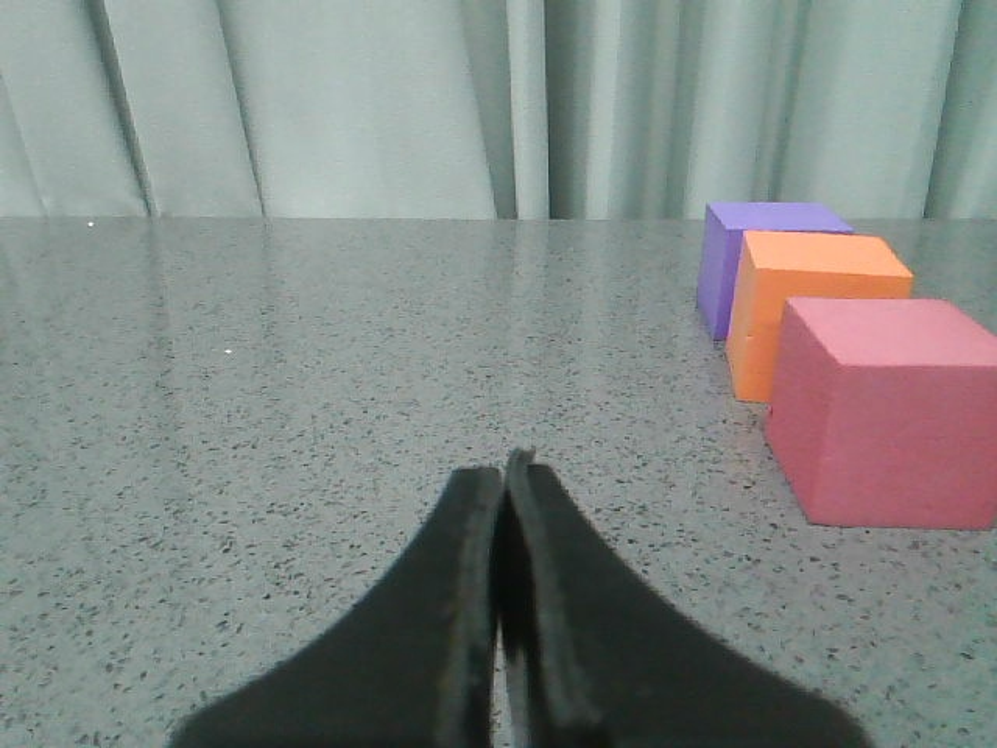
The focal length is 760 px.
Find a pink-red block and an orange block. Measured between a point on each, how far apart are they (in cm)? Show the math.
Pink-red block: pixel (880, 429), depth ~ 23.7 cm
Orange block: pixel (784, 264), depth ~ 31.7 cm
Difference in the image plane ~ 5.9 cm
Depth difference = 31.7 - 23.7 = 8.0 cm
Distance = sqrt(difference in the image plane**2 + depth difference**2) = sqrt(5.9**2 + 8.0**2) = 9.9 cm
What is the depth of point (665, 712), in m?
0.059
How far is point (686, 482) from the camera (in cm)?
27.8
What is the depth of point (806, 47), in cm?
62.0
